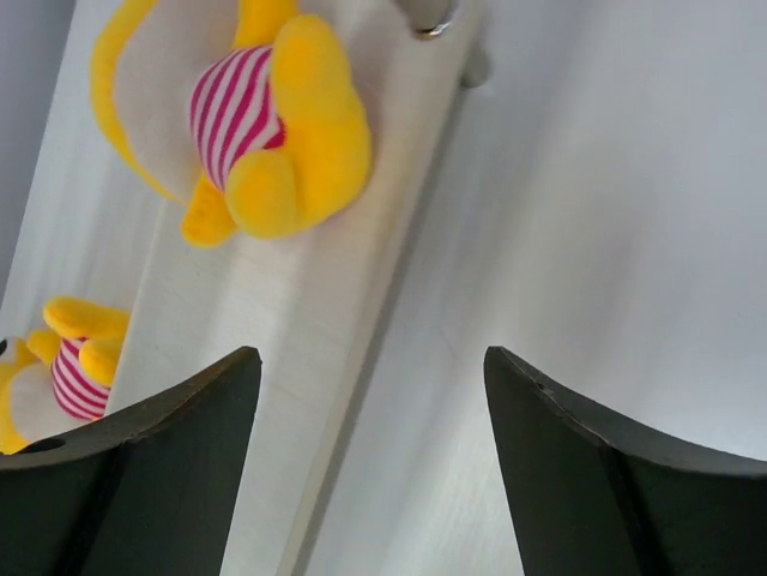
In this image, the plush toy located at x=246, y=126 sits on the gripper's left.
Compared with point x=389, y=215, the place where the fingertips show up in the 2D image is lower.
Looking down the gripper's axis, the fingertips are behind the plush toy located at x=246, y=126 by 11.3 cm.
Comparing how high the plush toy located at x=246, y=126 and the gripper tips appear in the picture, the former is higher.
